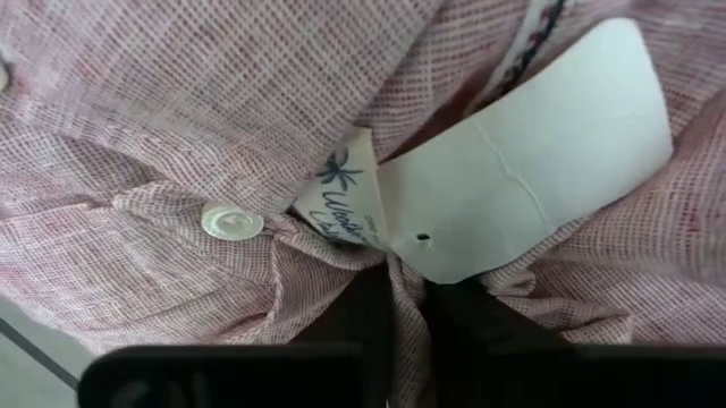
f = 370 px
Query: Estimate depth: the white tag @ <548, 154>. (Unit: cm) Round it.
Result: 7 centimeters
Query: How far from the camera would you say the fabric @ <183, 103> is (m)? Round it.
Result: 0.07 meters
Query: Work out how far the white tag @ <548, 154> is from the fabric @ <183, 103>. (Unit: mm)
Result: 69 millimeters
